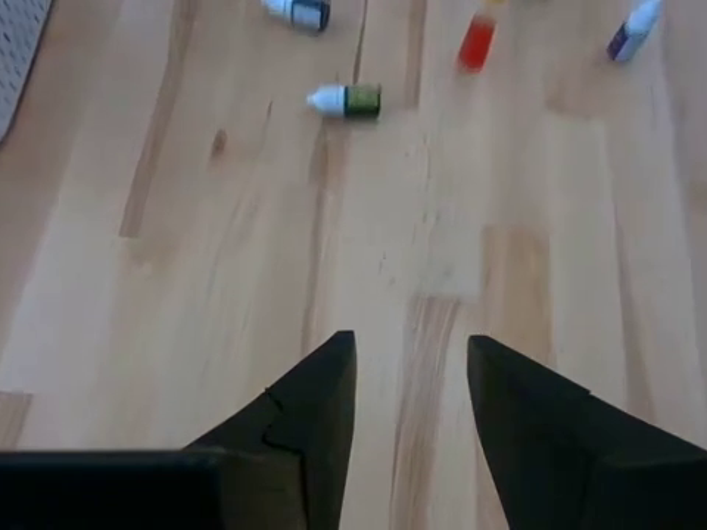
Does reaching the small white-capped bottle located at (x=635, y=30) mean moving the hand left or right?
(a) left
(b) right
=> (b)
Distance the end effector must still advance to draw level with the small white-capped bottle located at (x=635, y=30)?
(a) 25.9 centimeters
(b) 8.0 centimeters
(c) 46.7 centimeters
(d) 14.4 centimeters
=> (a)
